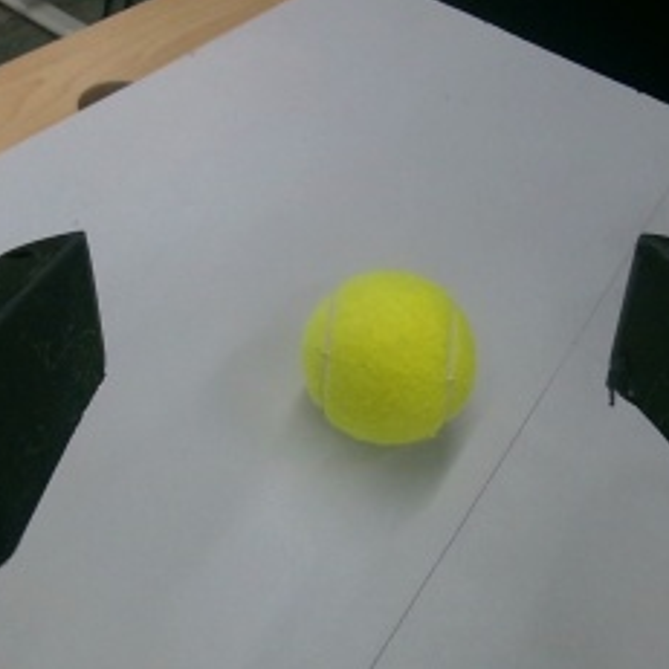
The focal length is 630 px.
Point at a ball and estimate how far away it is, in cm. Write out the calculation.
Pixel: (389, 357)
Endpoints: (302, 357), (476, 357)
Size in the image = 476 − 302 = 174 px
Real size ≈ 6.4 cm
Depth = focal length × real size / size in the image = 630 × 6.4 / 174 = 23.2 cm
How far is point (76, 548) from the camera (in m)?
0.218
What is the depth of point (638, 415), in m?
0.282
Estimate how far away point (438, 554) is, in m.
0.232
